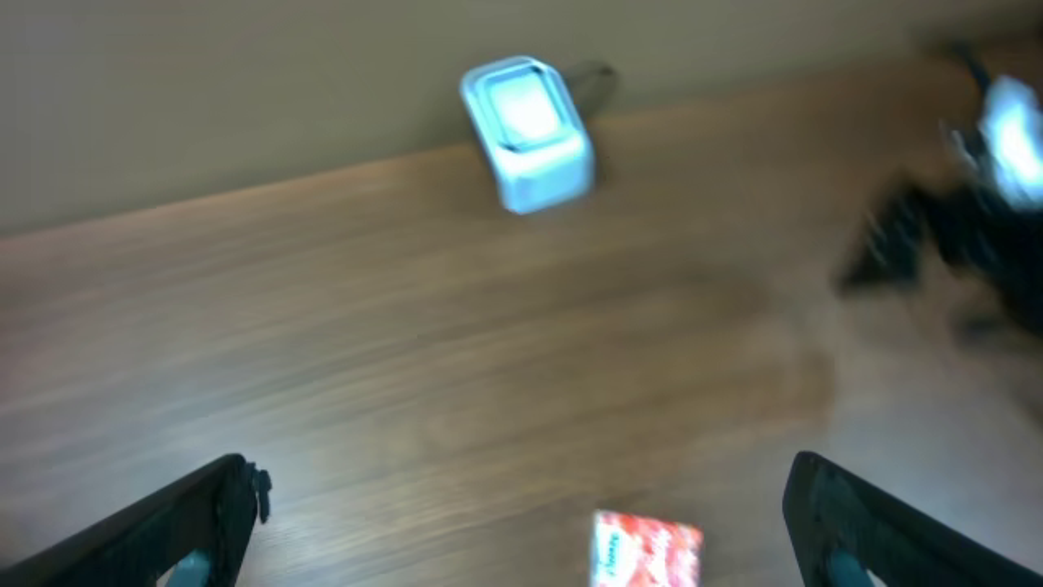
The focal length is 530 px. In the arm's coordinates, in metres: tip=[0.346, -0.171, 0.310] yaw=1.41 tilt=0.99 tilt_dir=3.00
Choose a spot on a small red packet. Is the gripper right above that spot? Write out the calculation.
Small red packet: pixel (646, 548)
Going straight down, the gripper lands at: (528, 575)
Gap right in the image ≈ 0.079 m
Gap up in the image ≈ 0.016 m
Image right, in the arm's axes = (cos(yaw), sin(yaw)) = (cos(1.41), sin(1.41)) = (0.160, 0.987)
Image up, in the arm's axes = (-sin(yaw), cos(yaw)) = (-0.987, 0.160)
Move = gap right × image right + gap up × image up = 0.079 × (0.160, 0.987) + 0.016 × (-0.987, 0.160) = (-0.003, 0.081) m
Target = tip + move = (0.346, -0.171) + (-0.003, 0.081) = (0.343, -0.090) m
Distance to move = √((-0.003)² + 0.081²) = 0.081 m
Lined up (within 0.02 m)? 0.081 ≥ 0.02, so no
